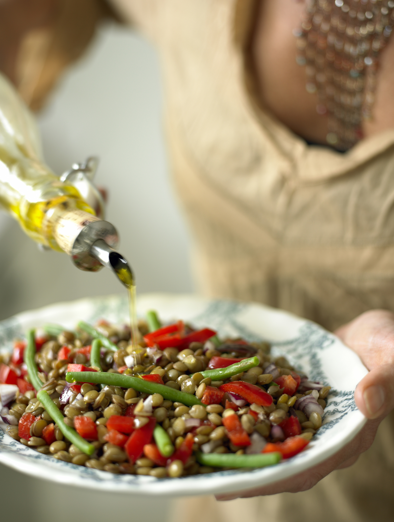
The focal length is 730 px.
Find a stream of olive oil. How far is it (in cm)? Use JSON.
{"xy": [131, 300], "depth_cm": 42.8}
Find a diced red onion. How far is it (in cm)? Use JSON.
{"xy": [236, 348], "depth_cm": 43.4}
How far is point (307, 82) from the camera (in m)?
0.479
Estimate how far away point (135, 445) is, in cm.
36.4
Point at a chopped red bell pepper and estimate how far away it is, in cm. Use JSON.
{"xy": [176, 336], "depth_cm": 43.3}
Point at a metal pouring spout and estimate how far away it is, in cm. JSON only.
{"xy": [113, 261], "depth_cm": 37.7}
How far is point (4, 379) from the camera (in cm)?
43.4
